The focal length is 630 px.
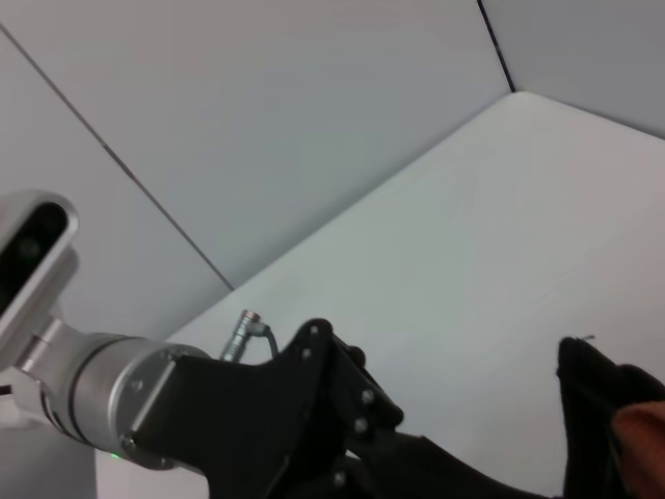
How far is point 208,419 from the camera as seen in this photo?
0.231 metres

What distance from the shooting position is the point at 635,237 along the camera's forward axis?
19.51 inches

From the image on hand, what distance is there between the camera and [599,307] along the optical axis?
1.525ft

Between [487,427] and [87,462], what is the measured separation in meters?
0.546

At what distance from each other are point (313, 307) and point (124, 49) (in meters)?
0.298

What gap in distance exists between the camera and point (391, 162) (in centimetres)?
74.4

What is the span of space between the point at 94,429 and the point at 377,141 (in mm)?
519

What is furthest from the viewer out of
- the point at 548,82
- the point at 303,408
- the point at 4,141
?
the point at 548,82

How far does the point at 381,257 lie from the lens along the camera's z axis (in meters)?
0.634

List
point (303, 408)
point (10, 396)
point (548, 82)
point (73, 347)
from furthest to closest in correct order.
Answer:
point (548, 82) > point (10, 396) > point (73, 347) > point (303, 408)

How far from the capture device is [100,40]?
0.567 metres

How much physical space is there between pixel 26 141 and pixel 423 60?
41.2cm

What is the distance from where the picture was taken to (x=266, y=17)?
2.012 ft

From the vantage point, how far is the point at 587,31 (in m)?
0.566

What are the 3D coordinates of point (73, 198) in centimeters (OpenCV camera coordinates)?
(-26.1, -5.2, 62.2)

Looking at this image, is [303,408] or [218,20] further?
[218,20]

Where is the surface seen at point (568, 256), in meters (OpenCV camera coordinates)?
(0.186, 0.004, 0.515)

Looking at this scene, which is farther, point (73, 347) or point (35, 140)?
point (35, 140)

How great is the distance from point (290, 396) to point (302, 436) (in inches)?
0.67

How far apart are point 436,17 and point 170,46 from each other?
0.283 m

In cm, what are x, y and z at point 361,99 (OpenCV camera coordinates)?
(2.3, -16.6, 69.1)

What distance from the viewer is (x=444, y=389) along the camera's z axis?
0.479 meters

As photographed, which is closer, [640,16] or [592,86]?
[640,16]
